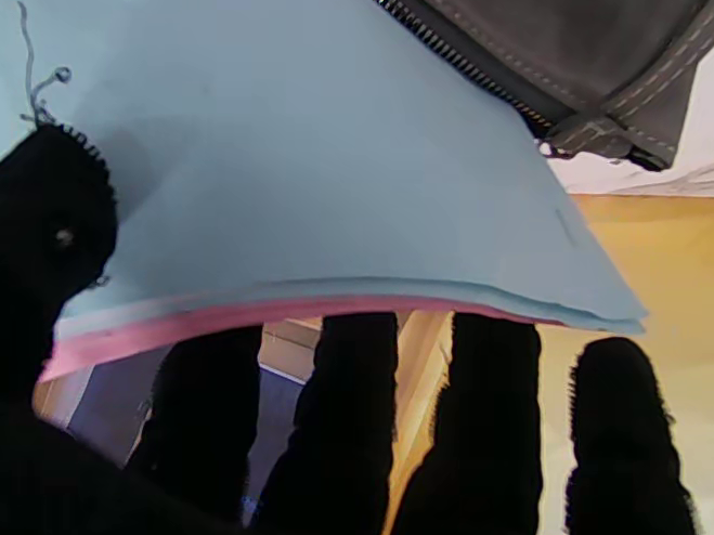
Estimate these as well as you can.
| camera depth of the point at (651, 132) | 0.191 meters |
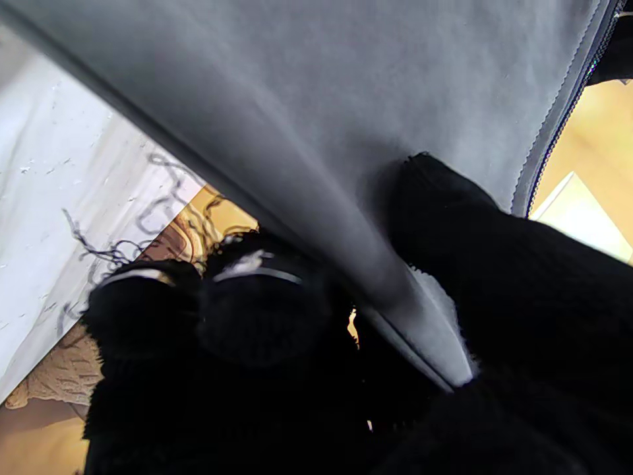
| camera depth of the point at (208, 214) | 0.528 meters |
